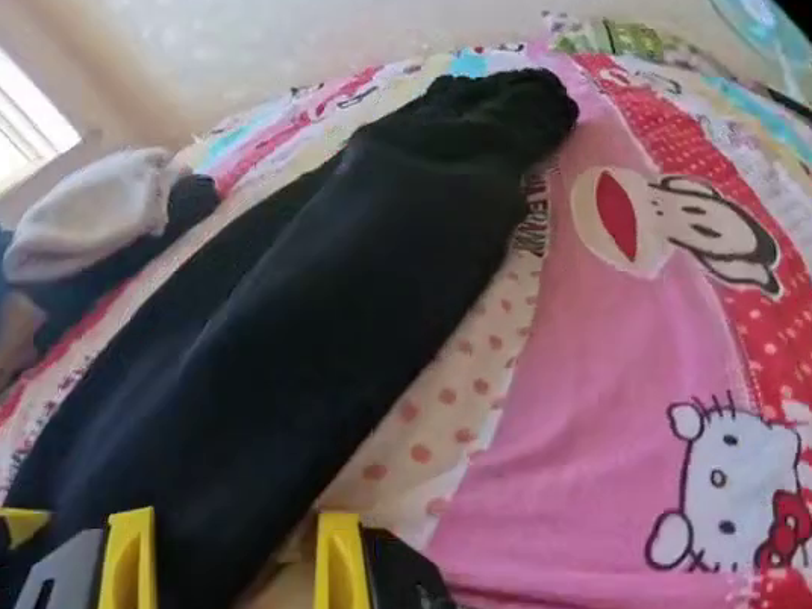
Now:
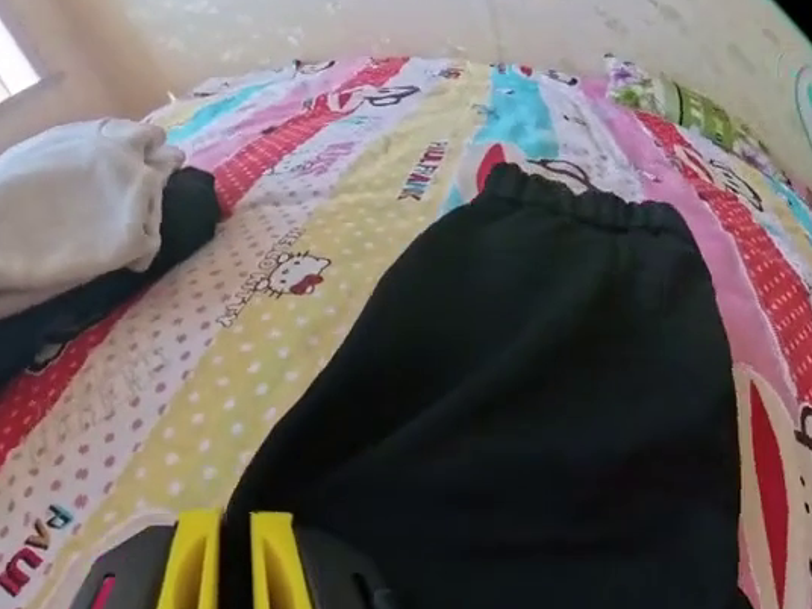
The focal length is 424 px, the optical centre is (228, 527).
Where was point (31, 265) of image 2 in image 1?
[84, 237]
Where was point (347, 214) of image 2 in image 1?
[294, 175]
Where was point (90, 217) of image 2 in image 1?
[121, 204]
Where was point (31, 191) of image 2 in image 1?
[82, 195]
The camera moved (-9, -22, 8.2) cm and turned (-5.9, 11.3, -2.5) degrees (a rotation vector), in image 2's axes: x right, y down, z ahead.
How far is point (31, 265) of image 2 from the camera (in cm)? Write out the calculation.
In image 1: (84, 237)
Lens distortion: too large to triangulate
Depth ≈ 31.1 cm
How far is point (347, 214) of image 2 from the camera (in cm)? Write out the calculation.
In image 1: (294, 175)
Lens distortion: too large to triangulate
Depth ≈ 33.6 cm
